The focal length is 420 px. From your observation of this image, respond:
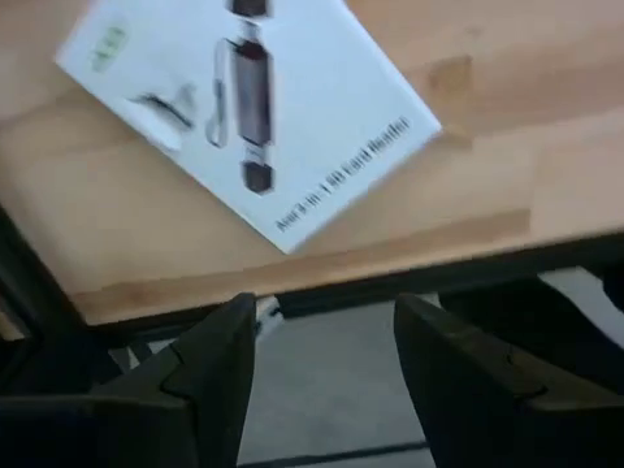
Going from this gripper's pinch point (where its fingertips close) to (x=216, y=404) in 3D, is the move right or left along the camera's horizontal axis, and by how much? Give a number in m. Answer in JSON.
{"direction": "left", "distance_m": 0.020}

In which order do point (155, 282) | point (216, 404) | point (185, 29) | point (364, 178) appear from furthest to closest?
1. point (155, 282)
2. point (364, 178)
3. point (185, 29)
4. point (216, 404)

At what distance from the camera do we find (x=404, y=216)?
0.638 ft

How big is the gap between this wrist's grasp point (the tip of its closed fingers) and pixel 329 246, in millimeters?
94

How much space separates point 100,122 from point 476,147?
15.2cm

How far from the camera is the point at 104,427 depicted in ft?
0.115

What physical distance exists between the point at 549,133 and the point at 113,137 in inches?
6.93

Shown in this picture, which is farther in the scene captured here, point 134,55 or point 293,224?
point 293,224

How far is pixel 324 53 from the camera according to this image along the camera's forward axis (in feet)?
0.470

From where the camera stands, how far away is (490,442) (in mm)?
66

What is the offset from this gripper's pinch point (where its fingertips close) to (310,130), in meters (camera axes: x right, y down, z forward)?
(-0.005, -0.059, 0.048)

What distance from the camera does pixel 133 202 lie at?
7.21 inches

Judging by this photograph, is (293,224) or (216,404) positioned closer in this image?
(216,404)

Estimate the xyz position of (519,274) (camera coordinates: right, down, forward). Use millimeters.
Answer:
(103, 21, 216)

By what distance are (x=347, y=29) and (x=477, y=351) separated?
4.36 inches

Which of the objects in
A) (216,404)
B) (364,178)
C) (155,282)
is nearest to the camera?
(216,404)

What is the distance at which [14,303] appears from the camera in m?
0.196

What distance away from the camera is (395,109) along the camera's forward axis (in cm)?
15.6

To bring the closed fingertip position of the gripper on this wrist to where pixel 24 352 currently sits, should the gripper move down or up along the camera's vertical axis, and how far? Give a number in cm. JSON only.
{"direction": "down", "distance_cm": 4.1}

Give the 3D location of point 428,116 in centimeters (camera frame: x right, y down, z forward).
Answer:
(4.3, -4.3, 15.8)

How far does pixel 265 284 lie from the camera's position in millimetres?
214

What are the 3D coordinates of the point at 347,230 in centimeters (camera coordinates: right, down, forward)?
(1.6, -0.1, 19.8)

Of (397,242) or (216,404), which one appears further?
(397,242)

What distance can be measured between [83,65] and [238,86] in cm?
5.4

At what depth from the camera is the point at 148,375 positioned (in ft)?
0.205

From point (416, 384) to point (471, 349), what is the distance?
0.87 inches

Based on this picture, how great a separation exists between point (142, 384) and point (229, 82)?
4.52 inches
